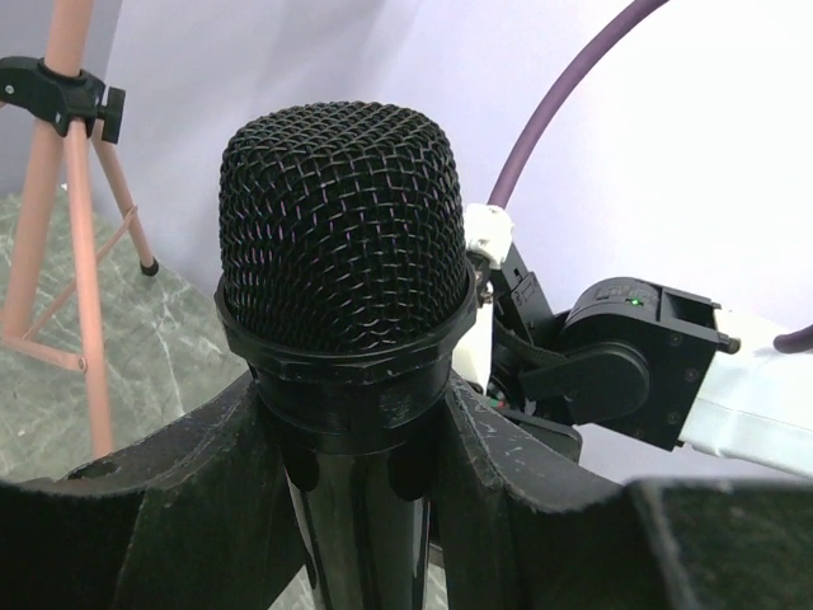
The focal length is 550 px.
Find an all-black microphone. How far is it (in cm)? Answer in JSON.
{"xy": [346, 292], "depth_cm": 8.9}
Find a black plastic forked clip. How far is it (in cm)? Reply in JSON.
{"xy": [61, 98], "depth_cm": 32.3}
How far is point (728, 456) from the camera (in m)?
0.24
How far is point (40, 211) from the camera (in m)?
0.38
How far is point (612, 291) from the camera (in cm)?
27.2
